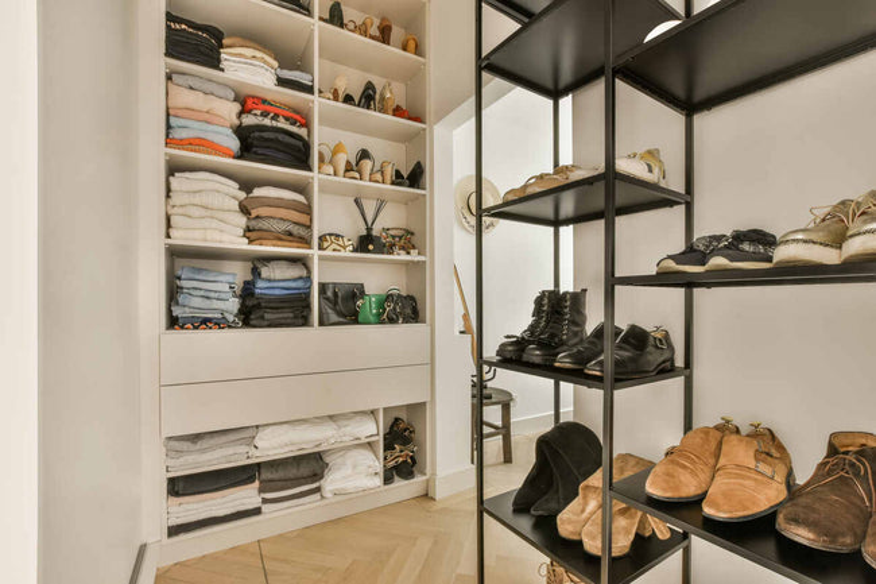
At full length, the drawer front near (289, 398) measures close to 4 feet.
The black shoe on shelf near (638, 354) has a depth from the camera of 4 feet.
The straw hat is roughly 1 foot across.
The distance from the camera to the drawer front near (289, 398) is 6 feet.
